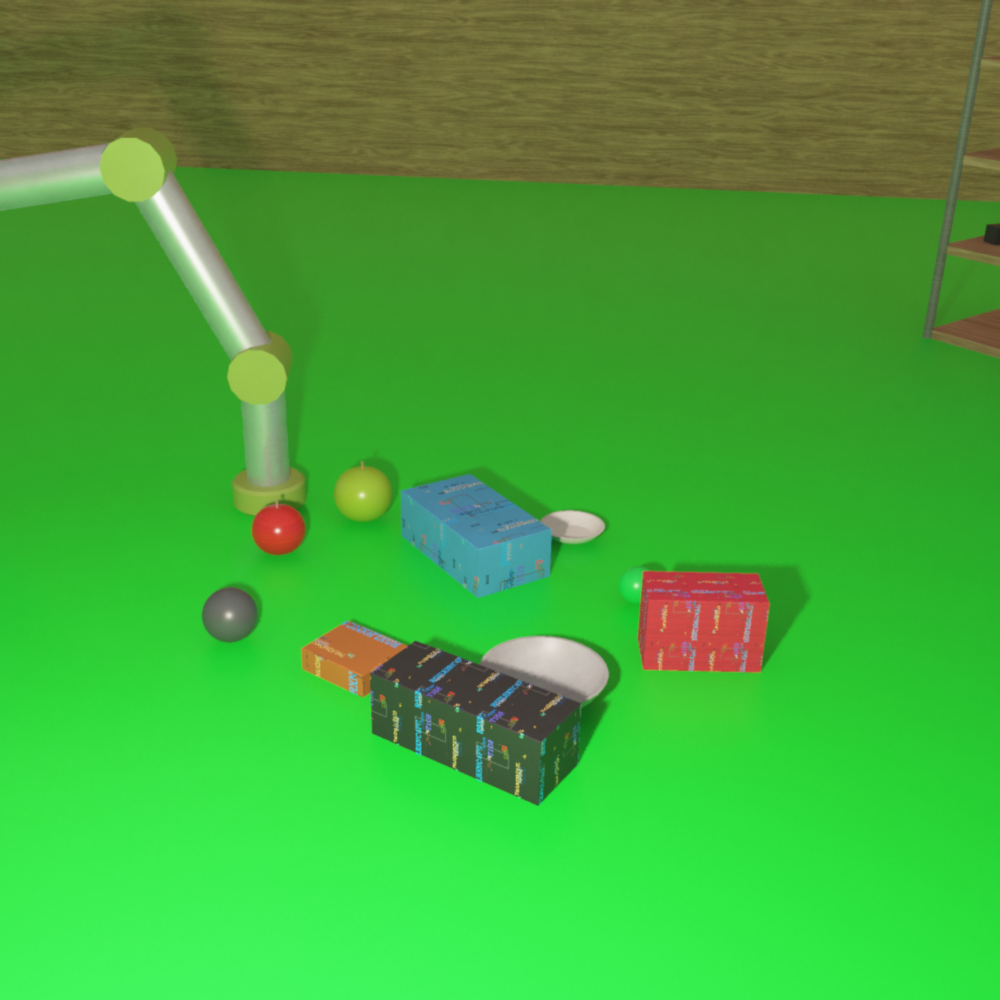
Next: the spot at <410, 229> or the box near <476, 534>, which is closer to the camera?
Answer: The box near <476, 534>
Can you tell how far the ball near <229, 614> is from the camera?
Answer: 1.21 metres
What's the distance to the spot at <538, 538> from the camera position?
Answer: 1.35 metres
depth from camera for the spot at <821, 556>
Answer: 1.44 metres
Can you tell if the spot at <547, 196> is more than 5.5 metres away from the camera? True or false?
Answer: False
